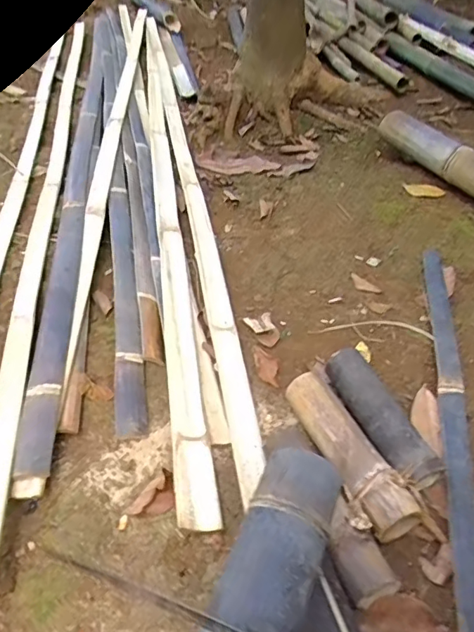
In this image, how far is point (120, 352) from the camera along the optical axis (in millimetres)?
853

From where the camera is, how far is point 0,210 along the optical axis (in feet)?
3.94

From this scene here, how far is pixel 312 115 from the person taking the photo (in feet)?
5.46

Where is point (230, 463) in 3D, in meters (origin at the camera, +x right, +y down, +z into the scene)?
(-0.010, 0.210, 0.719)

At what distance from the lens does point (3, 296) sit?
3.144ft

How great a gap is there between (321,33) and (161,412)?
1.94 meters

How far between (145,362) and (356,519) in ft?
1.37

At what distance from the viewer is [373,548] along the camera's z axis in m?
0.59

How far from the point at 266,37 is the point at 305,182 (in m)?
0.53

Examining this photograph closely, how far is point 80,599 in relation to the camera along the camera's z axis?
0.58 m

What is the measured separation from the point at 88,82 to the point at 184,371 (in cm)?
141.8

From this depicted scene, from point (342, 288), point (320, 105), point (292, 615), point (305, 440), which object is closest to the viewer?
point (292, 615)

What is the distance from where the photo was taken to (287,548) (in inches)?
17.80

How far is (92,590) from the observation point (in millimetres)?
593

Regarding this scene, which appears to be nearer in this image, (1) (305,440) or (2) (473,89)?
(1) (305,440)

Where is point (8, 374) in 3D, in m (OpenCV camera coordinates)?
(-0.356, 0.092, 0.785)

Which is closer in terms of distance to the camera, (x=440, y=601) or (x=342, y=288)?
(x=440, y=601)

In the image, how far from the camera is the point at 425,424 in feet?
2.49

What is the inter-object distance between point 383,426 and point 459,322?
33.2 cm

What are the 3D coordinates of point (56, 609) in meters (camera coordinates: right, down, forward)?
(-0.206, 0.335, 0.575)

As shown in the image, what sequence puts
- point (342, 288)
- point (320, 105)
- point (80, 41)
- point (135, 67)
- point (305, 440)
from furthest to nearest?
point (80, 41) → point (135, 67) → point (320, 105) → point (342, 288) → point (305, 440)

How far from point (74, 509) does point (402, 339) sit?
1.985 feet
